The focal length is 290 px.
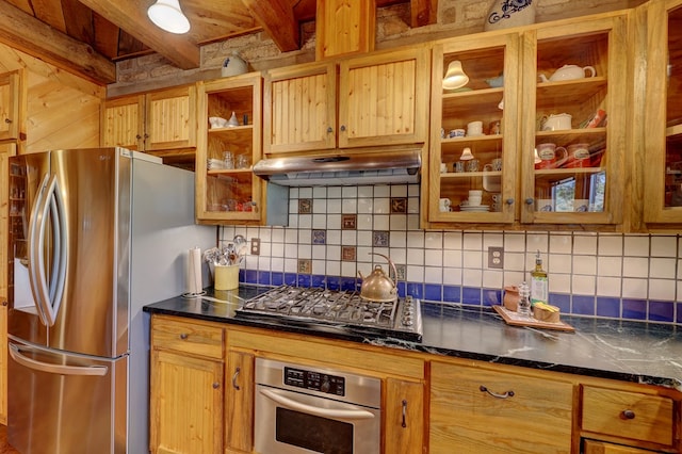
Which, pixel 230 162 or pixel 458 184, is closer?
pixel 458 184

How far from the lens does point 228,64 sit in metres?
1.83

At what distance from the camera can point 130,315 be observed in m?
1.41

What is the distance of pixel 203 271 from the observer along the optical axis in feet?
6.19

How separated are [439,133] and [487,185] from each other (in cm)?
33

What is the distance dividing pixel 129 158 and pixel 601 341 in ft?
7.36

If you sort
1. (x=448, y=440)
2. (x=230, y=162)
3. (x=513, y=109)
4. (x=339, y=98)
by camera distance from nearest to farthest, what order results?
(x=448, y=440) < (x=513, y=109) < (x=339, y=98) < (x=230, y=162)

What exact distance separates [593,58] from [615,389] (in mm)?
1325

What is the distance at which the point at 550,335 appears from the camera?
1200 mm

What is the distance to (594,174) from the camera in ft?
3.97

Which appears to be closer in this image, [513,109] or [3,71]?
[513,109]

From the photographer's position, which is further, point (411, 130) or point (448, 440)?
point (411, 130)

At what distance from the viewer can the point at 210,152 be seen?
1.77 meters

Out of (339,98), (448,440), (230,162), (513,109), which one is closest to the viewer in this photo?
(448,440)

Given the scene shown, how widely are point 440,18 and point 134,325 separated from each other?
7.70 ft

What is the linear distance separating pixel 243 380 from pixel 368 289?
73 centimetres

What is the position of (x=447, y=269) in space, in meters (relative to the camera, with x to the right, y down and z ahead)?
(0.61, 0.24, 1.64)

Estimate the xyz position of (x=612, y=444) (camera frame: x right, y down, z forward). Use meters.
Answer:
(0.87, 0.70, 0.91)

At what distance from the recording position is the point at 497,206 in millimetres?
1302

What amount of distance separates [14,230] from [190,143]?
3.45 ft

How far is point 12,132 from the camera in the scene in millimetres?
1708

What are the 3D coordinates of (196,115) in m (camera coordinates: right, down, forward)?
(-0.88, -0.68, 1.75)

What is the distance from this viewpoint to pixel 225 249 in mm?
1931
